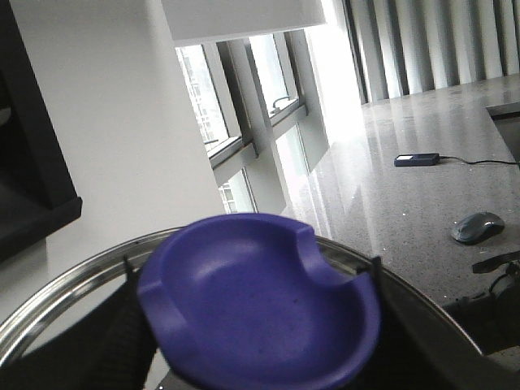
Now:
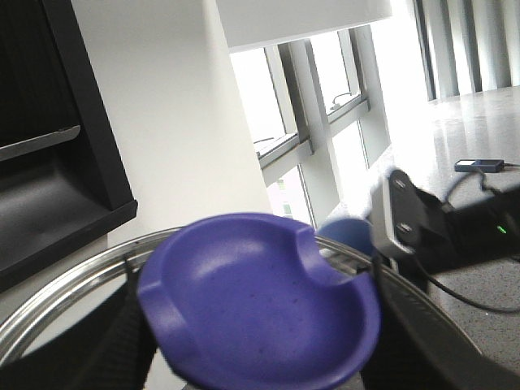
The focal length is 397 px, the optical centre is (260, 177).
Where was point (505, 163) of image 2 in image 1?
[440, 156]
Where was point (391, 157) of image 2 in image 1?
[333, 156]
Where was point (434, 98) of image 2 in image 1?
[366, 102]
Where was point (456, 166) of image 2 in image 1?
[396, 161]
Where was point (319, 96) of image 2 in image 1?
[261, 98]
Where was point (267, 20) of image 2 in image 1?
[209, 17]
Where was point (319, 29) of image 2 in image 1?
[260, 30]
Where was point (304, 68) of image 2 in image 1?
[245, 70]
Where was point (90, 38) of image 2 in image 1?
[19, 17]
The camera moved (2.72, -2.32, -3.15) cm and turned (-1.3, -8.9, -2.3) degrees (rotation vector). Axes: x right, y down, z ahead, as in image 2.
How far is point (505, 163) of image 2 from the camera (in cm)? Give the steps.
In image 1: (440, 156)
Lens distortion: small
Without the rotation = (440, 156) rotated by (1.3, 8.9, 2.3) degrees = (522, 154)
Shift in x = 522 - 505 = 17 px
Pixels from centre = 522 - 260 = 262 px
Depth = (focal length * move right - pixels from centre * move ahead) / shift = (397 * 2.72 - 262 * (-3.15)) / 17 = (1079.84 - (-825.3)) / 17 = 1905.14 / 17 = 112.1 cm
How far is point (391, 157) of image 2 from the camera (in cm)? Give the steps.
In image 1: (333, 156)
Lens distortion: small
Without the rotation = (333, 156) rotated by (1.3, 8.9, 2.3) degrees = (400, 150)
Shift in x = 400 - 391 = 9 px, too small to triangulate
Estimated depth ~ 147.5 cm
